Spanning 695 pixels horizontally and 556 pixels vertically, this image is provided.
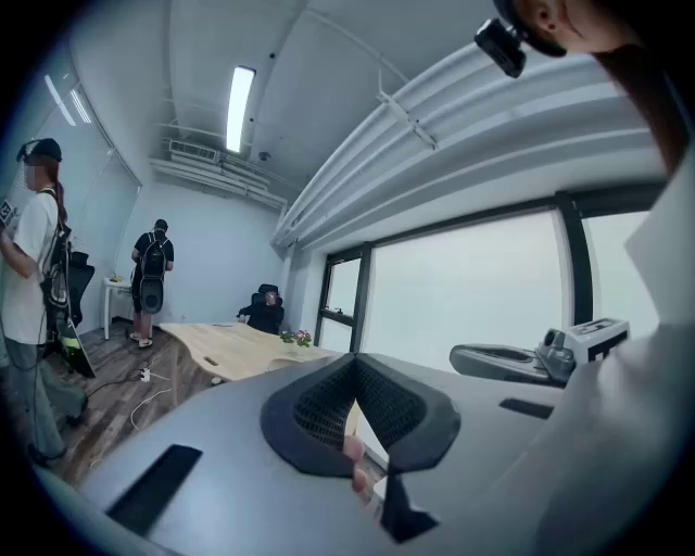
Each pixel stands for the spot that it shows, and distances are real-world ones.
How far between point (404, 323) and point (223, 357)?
1310 millimetres

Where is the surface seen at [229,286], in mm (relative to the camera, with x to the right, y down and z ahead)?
(-2128, 164, 2526)

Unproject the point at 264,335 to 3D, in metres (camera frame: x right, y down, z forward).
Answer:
(-0.701, 0.478, 1.217)

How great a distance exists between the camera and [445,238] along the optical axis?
1.202 metres

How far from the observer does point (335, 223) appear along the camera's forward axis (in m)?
1.913

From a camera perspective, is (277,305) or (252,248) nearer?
(277,305)

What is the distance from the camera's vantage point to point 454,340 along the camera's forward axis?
1.013 meters

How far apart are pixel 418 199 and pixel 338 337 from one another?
173.9 centimetres

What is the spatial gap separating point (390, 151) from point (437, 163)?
0.335 meters

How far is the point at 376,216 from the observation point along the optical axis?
135.4 centimetres

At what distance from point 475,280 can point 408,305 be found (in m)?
0.569

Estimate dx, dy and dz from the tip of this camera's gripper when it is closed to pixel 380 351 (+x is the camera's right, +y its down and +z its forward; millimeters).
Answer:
(286, 662, 1371)

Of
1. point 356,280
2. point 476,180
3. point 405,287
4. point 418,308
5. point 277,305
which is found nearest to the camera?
point 476,180

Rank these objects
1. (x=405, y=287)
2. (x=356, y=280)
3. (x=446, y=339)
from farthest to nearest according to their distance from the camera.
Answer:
(x=356, y=280), (x=405, y=287), (x=446, y=339)

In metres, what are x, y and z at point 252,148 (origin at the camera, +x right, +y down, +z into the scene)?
(-1.575, -2.087, 2.017)

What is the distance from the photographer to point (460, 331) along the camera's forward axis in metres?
0.992

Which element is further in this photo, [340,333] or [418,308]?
[340,333]

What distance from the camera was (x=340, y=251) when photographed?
2.260 meters

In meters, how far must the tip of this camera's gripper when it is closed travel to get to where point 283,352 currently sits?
1.017

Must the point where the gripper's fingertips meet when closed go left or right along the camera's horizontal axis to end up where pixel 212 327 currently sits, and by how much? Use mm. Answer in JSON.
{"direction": "left", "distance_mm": 1093}

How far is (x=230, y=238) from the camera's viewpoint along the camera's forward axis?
2.554 metres

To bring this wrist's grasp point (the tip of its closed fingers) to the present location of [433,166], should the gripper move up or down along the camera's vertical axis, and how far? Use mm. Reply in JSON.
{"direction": "up", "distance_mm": 796}

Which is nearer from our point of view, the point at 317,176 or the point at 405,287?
the point at 317,176

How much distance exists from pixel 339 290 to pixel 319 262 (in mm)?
561

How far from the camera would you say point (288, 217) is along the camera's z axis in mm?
1845

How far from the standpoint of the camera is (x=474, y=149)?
2.268ft

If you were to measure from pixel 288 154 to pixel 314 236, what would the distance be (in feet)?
4.857
